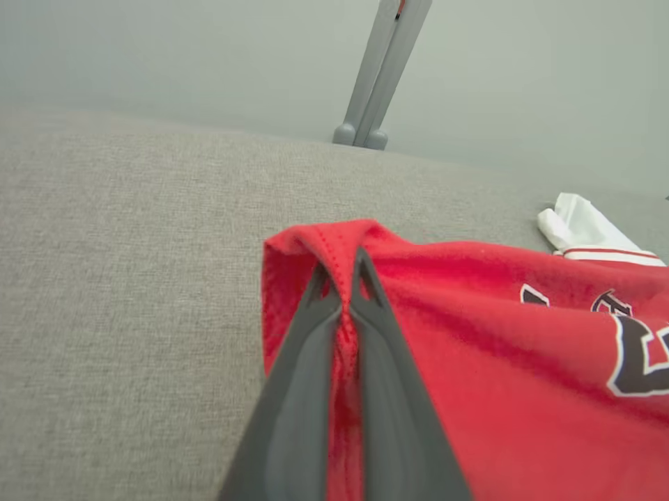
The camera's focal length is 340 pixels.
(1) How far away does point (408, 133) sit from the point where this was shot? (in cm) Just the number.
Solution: 65.3
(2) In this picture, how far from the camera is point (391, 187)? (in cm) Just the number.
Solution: 30.4
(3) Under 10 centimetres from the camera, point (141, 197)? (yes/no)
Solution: no
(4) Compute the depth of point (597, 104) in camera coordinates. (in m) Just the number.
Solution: 0.661
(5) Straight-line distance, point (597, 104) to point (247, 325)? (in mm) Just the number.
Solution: 822
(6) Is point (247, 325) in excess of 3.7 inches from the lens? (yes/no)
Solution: yes
